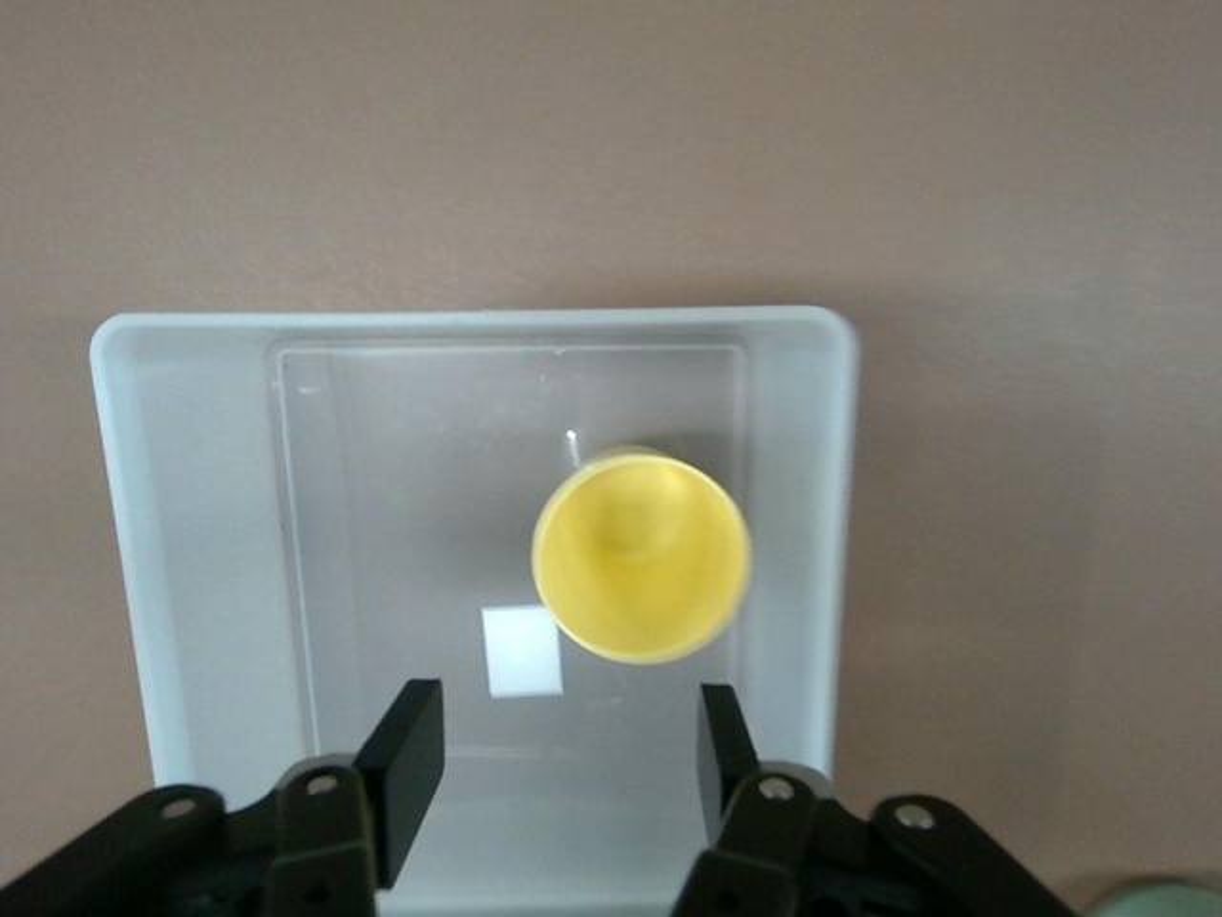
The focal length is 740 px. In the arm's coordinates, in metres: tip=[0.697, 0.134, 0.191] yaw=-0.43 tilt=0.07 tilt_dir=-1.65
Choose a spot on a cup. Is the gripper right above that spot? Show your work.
Cup: pixel (640, 554)
Going straight down, the gripper lands at: (583, 562)
Error right in the picture ≈ 0.026 m
Error up in the picture ≈ -0.008 m
Picture right, in the arm's axes = (cos(yaw), sin(yaw)) = (cos(-0.43), sin(-0.43)) = (0.909, -0.417)
Picture up, in the arm's axes = (-sin(yaw), cos(yaw)) = (0.417, 0.909)
Move = error right × picture right + error up × picture up = 0.026 × (0.909, -0.417) + (-0.008) × (0.417, 0.909) = (0.020, -0.018) m
New position = tip + move = (0.697, 0.134) + (0.020, -0.018) = (0.717, 0.116) m
Length of the move = √(0.020² + (-0.018)²) = 0.027 m
Lined up (within 0.02 m)? 0.027 ≥ 0.02, so no
